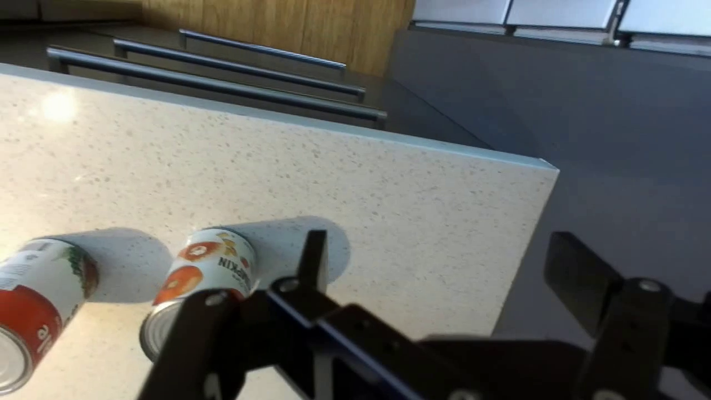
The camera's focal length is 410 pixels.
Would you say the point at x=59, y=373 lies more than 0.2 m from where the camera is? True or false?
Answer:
True.
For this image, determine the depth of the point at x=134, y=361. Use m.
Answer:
Around 0.444 m.
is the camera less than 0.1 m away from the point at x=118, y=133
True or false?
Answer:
False.
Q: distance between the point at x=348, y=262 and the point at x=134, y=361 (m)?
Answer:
About 0.258 m.
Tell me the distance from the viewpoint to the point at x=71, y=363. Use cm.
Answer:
Roughly 43.4 cm from the viewpoint.
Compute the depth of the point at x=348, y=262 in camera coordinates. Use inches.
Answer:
About 16.9 in.
